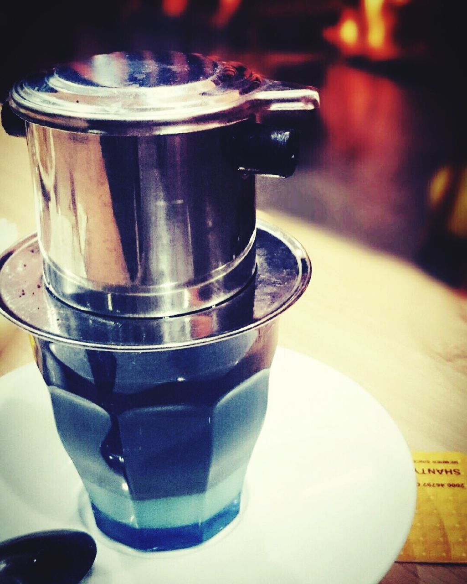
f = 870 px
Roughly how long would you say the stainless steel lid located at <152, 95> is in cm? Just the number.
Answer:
8.9
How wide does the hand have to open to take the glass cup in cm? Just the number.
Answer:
7.0
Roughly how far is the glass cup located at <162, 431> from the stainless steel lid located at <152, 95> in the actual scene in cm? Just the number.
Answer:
11.3
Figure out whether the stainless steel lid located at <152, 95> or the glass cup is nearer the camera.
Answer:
stainless steel lid
